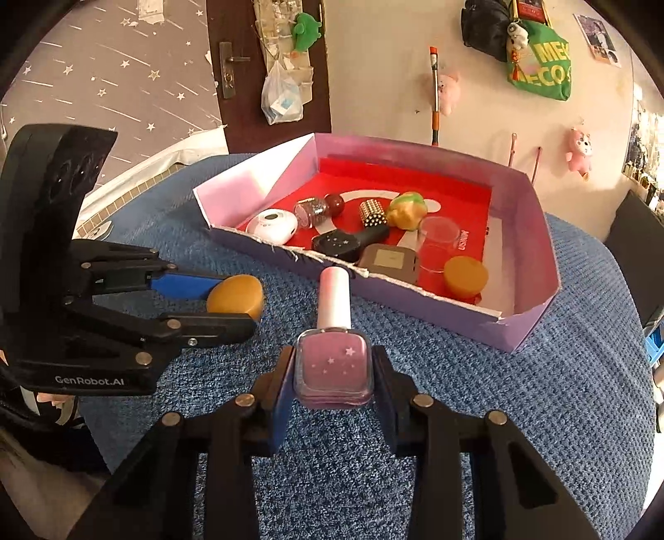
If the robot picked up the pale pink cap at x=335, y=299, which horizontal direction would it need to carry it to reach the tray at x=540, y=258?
right
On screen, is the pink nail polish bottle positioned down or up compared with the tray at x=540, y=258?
down
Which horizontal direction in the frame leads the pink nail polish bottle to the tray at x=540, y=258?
right
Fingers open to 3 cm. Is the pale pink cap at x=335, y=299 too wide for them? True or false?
False
